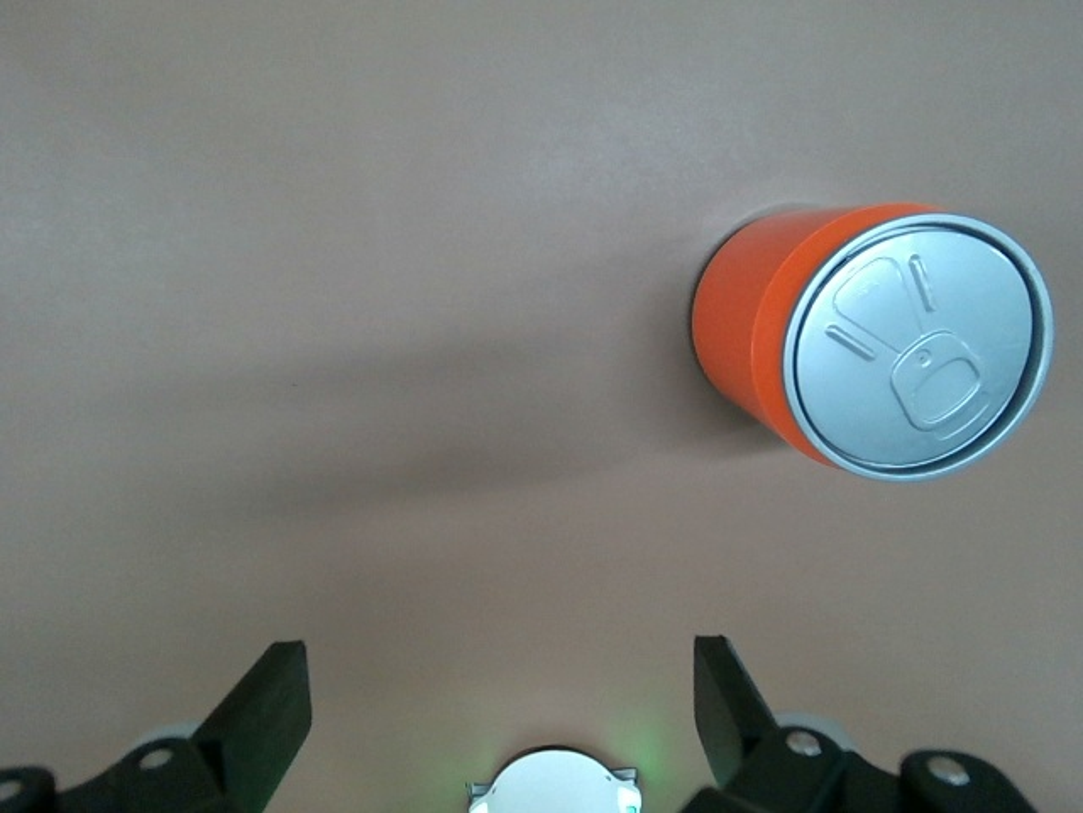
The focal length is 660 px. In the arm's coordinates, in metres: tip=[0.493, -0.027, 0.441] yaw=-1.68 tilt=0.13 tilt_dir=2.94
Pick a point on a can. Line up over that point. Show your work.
Can: pixel (882, 331)
Going straight down, the gripper lands at: (534, 357)
Gap right in the picture: about 0.212 m
Gap up in the picture: about 0.045 m
Picture right, in the arm's axes = (cos(yaw), sin(yaw)) = (cos(-1.68), sin(-1.68)) = (-0.109, -0.994)
Picture up, in the arm's axes = (-sin(yaw), cos(yaw)) = (0.994, -0.109)
Move = gap right * picture right + gap up * picture up = 0.212 * (-0.109, -0.994) + 0.045 * (0.994, -0.109) = (0.022, -0.216) m
Target = tip + move = (0.493, -0.027) + (0.022, -0.216) = (0.515, -0.243) m
Distance to move = sqrt(0.022^2 + (-0.216)^2) = 0.217 m
Lined up already (within 0.02 m)? 0.217 >= 0.02, so no
